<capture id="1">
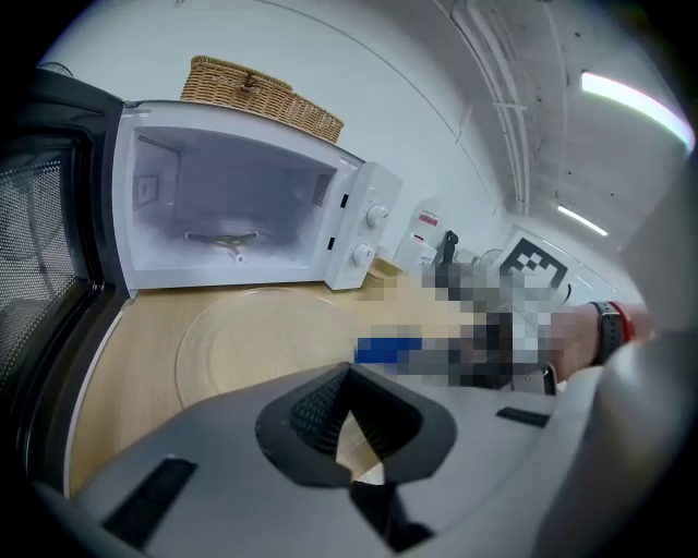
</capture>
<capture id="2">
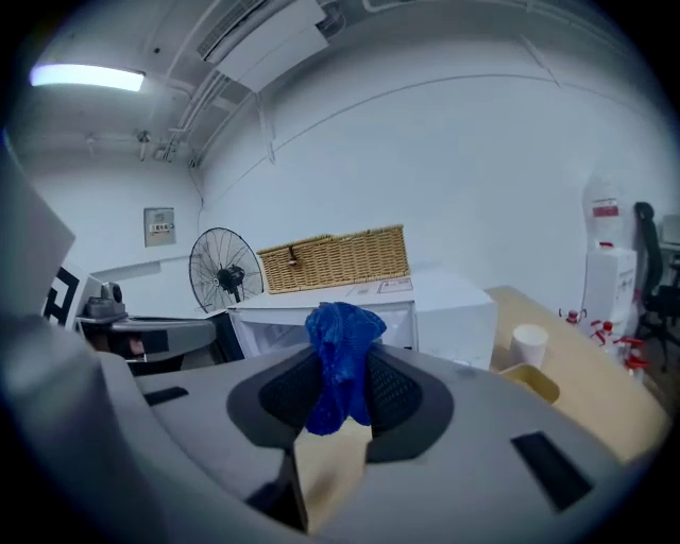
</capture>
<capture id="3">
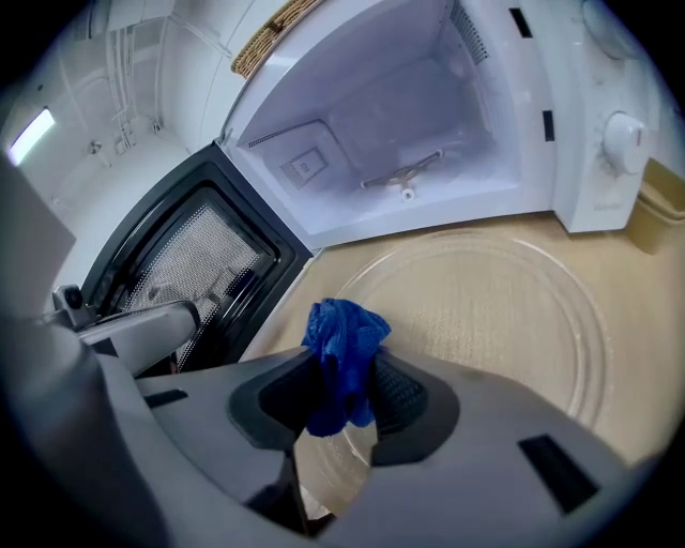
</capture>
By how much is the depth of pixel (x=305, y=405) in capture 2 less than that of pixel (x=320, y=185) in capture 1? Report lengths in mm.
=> 189 millimetres
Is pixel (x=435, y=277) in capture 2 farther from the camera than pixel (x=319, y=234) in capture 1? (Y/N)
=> N
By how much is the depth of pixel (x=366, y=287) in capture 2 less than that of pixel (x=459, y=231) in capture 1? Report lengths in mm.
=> 1971 millimetres
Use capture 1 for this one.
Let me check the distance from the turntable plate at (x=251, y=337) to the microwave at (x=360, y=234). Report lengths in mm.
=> 235 millimetres
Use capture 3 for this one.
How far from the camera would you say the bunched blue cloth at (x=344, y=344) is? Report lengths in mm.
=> 91 millimetres
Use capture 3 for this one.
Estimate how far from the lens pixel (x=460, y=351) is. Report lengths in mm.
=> 94 millimetres
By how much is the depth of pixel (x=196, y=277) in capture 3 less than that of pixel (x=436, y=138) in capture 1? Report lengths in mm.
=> 1031 millimetres
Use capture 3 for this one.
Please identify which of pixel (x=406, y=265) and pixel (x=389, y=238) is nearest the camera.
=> pixel (x=406, y=265)
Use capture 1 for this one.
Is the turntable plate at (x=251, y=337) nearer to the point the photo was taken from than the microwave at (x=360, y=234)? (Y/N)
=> Y
